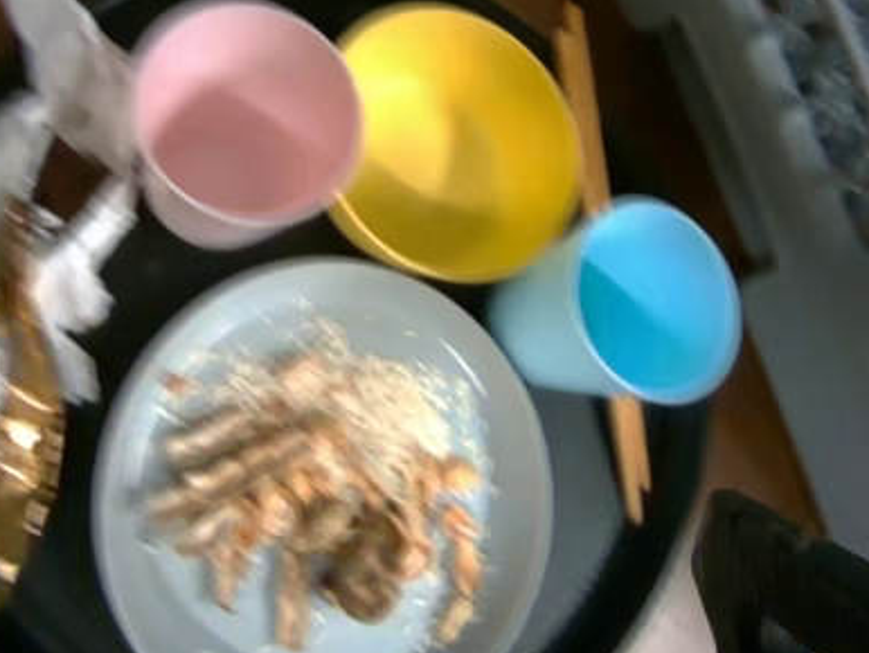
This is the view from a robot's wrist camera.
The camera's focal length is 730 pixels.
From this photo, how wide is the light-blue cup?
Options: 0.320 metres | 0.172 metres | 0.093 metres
0.093 metres
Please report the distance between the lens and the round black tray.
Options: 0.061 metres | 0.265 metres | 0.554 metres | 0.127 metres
0.265 metres
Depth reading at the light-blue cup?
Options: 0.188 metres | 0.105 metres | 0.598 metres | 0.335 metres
0.335 metres
